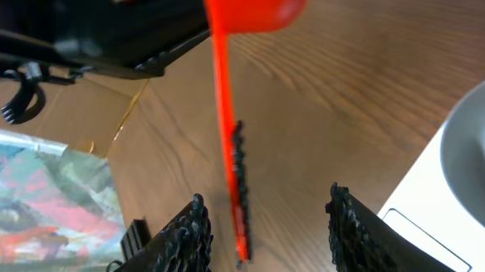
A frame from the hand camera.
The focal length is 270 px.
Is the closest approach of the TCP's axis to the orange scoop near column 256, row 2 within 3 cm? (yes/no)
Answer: No.
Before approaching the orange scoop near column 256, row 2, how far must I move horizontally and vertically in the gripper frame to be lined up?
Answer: It's 1 mm left and 70 mm up.
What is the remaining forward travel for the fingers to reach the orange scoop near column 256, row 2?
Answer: Looks like 15 mm.
